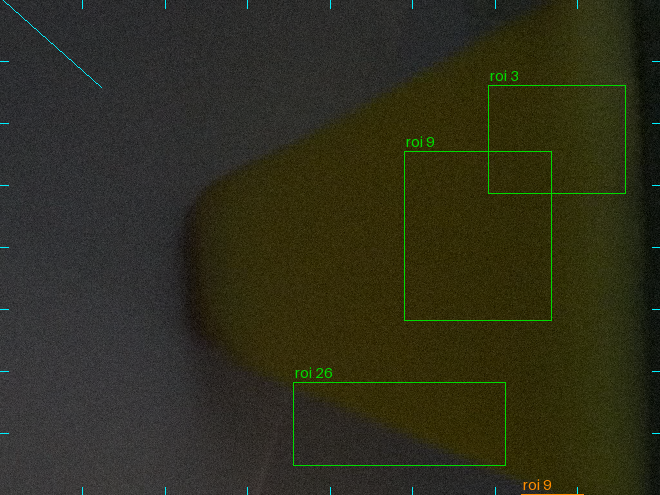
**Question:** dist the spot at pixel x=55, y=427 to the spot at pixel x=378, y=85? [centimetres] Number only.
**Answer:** 5.6

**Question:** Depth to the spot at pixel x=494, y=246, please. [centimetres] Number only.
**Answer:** 7.0

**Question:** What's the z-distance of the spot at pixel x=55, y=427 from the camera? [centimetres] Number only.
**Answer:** 8.3

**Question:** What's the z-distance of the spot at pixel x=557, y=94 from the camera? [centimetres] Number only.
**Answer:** 6.7

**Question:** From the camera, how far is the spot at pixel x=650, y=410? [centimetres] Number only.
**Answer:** 6.7

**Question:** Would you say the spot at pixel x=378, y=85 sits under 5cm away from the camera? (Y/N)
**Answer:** N

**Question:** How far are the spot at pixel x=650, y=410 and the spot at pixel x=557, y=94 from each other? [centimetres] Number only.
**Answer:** 2.1

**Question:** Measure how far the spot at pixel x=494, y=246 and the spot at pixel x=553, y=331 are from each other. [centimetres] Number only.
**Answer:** 0.7

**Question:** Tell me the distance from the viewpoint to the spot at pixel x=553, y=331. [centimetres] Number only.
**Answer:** 6.8

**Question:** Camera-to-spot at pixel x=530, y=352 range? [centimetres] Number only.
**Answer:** 6.9

